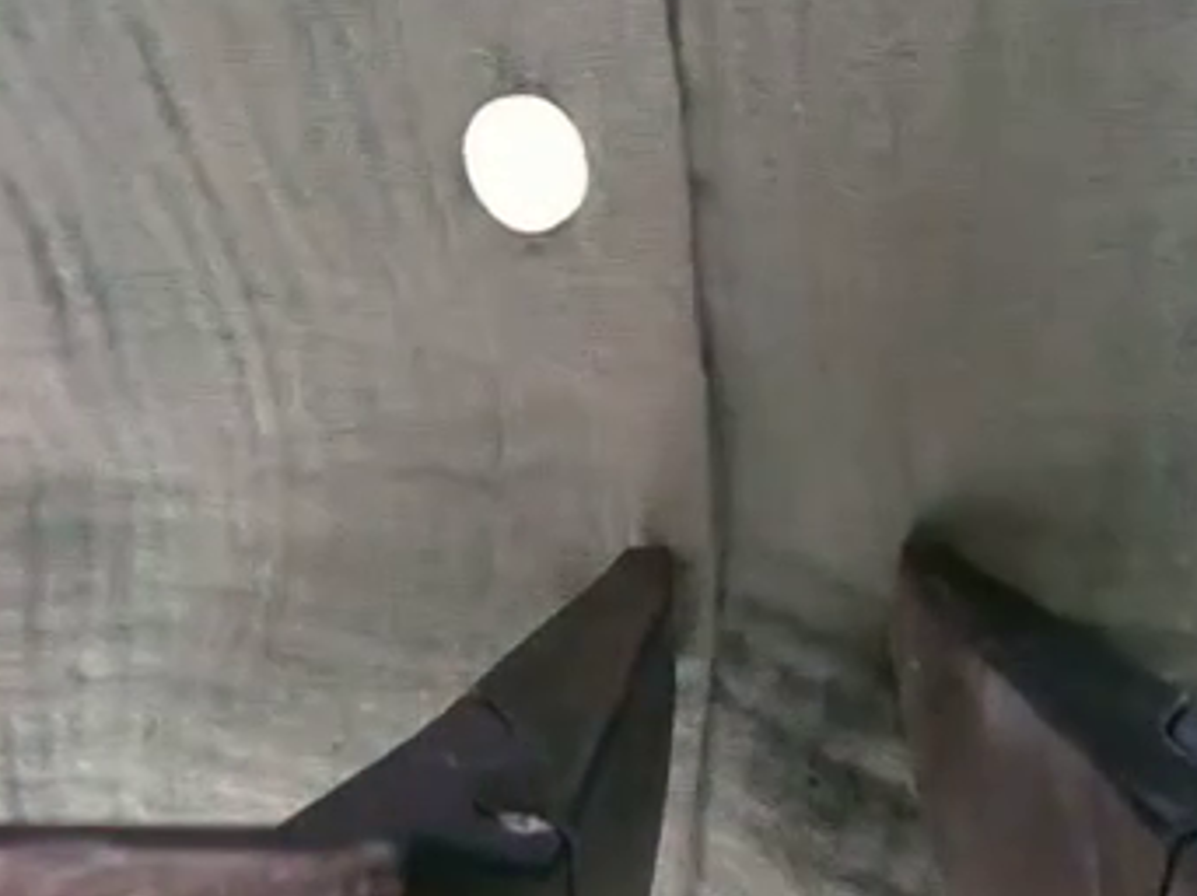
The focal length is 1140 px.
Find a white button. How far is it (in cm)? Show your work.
Position in the image: (526, 162)
Opposite edges: (526, 96), (526, 232)
Span in the image = 232 − 96 = 136 px
Actual span ≈ 1.3 cm
Distance from the camera = focal length × actual span / span in the image = 1140 × 1.3 / 136 = 10.9 cm
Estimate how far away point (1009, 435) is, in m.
0.101
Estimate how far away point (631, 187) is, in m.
0.109
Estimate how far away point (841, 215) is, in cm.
10.1
